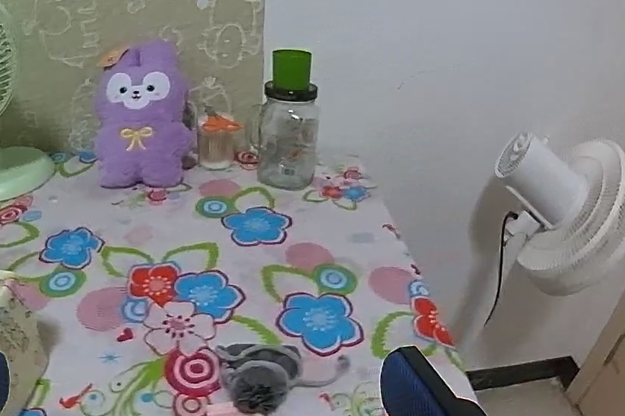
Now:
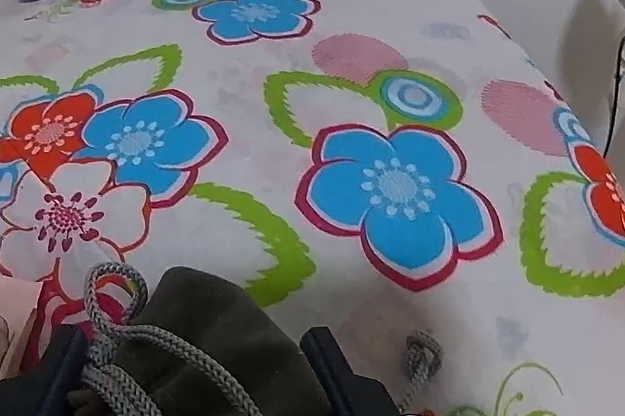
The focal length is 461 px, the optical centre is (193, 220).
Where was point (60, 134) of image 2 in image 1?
[162, 286]
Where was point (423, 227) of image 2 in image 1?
[328, 334]
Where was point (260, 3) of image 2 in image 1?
[259, 218]
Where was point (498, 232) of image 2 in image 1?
[362, 337]
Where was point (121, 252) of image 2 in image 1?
[206, 340]
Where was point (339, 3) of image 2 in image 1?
[303, 219]
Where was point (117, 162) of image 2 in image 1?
[196, 303]
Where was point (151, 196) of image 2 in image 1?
[214, 319]
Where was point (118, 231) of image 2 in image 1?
[203, 332]
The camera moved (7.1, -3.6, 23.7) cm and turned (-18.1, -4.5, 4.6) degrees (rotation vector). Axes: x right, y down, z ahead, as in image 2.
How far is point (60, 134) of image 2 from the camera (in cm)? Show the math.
Same point in image 1: (162, 286)
Lens distortion: too large to triangulate
Depth by eye ~ 21.6 cm
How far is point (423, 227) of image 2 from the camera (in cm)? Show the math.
Same point in image 1: (328, 334)
Lens distortion: too large to triangulate
Depth by eye ~ 15.0 cm
